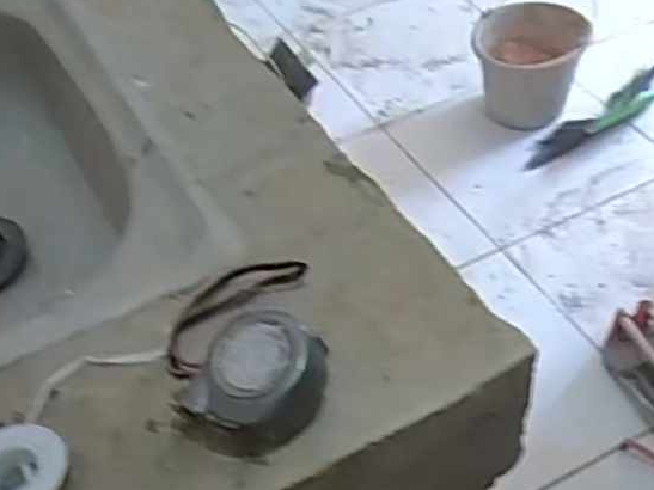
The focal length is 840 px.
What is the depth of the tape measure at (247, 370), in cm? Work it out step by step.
Edges: (250, 264), (250, 457)
Physical size ≈ 10.2 cm
Size in the image = 457 - 264 = 193 px
Distance = focal length × physical size / size in the image = 840 × 10.2 / 193 = 44.4 cm
